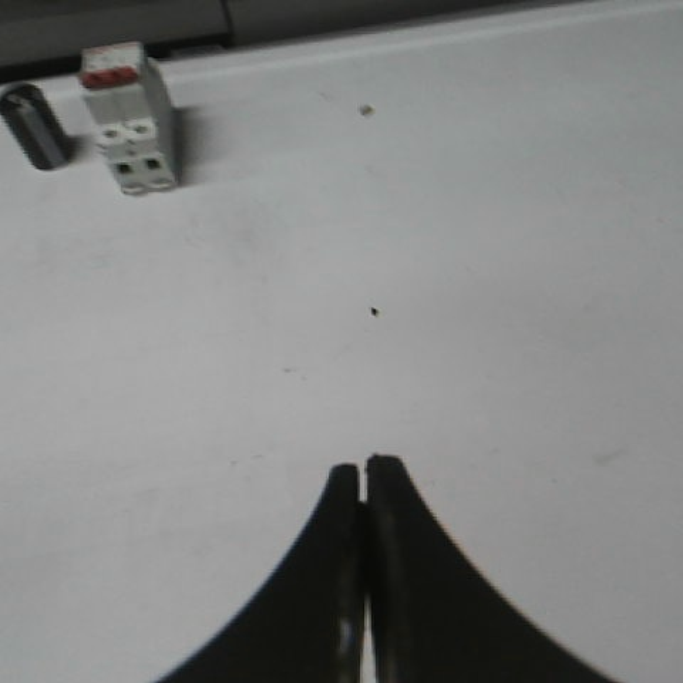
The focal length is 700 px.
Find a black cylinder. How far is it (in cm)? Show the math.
Pixel: (20, 106)
Opposite edges: (15, 139), (53, 114)
Size in the image = √((53 - 15)² + (139 - 114)²) = 45 px
True size ≈ 2.8 cm
Distance from the camera = focal length · true size / size in the image = 700 · 2.8 / 45 = 43.6 cm
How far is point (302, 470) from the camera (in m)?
0.334
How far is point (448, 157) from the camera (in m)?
0.453
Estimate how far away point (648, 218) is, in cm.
41.2
